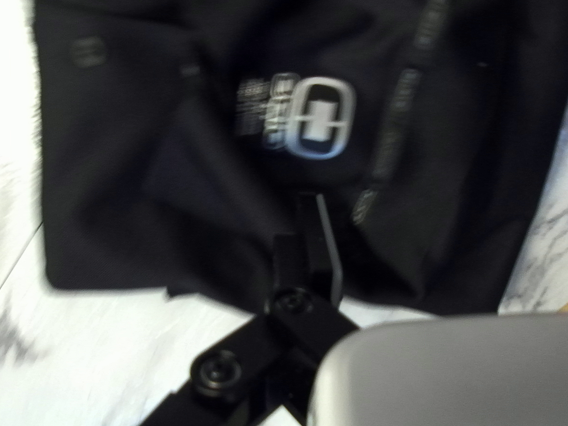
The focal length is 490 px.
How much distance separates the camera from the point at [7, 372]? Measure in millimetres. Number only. 362
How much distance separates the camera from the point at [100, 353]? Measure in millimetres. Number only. 347
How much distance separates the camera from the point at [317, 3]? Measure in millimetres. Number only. 218
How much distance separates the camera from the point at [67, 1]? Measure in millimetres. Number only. 213
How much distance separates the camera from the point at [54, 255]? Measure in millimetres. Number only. 244
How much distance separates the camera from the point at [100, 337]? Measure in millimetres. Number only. 341
